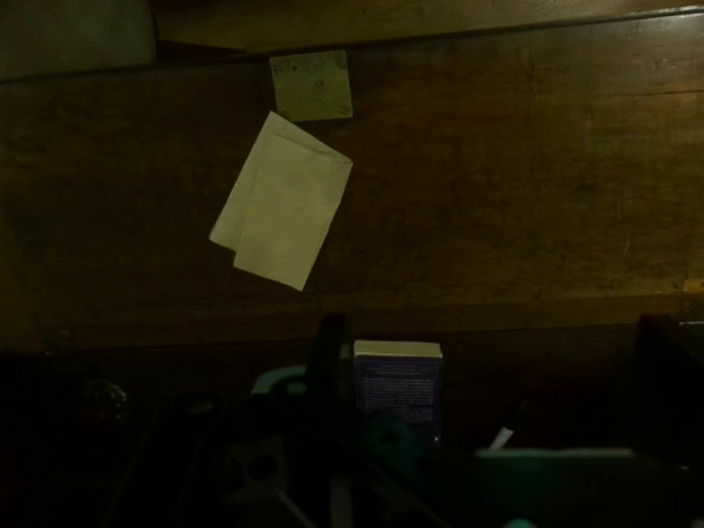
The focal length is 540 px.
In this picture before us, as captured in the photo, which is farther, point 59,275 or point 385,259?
point 59,275

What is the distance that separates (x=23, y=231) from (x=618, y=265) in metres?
0.701

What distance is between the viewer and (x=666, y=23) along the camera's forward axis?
495mm

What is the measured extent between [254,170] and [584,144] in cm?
35.6

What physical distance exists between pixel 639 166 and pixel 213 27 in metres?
1.052

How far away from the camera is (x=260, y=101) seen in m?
0.579

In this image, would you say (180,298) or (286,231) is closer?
(286,231)

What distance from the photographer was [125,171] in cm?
63.2

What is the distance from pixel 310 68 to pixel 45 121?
0.304 metres

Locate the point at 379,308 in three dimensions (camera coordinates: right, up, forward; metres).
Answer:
(0.034, -0.054, 0.651)

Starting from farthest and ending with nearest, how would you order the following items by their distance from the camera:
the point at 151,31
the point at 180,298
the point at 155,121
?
the point at 151,31 > the point at 180,298 > the point at 155,121

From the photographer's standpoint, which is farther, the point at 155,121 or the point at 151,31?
the point at 151,31

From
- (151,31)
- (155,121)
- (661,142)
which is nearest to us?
(661,142)

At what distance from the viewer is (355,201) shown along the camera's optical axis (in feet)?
1.981

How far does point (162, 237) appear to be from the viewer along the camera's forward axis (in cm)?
65.6

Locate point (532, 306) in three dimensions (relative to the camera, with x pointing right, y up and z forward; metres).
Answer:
(0.214, -0.050, 0.622)

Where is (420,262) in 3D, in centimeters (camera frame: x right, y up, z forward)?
(8.0, 0.2, 62.1)

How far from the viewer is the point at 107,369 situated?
2.434ft

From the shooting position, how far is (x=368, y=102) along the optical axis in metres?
0.563

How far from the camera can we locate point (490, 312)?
2.073ft

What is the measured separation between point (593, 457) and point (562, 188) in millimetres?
521

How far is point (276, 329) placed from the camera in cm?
68.4

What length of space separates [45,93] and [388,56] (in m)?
0.373
